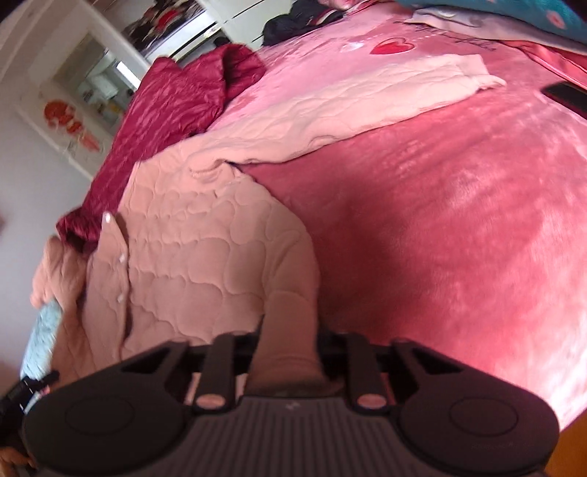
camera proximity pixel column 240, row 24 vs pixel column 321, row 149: pixel column 321, row 149
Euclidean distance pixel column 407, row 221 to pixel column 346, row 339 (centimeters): 10.7
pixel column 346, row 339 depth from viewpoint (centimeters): 8.8
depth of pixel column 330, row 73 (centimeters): 37.2
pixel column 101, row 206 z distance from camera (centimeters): 50.8
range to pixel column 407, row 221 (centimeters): 16.4
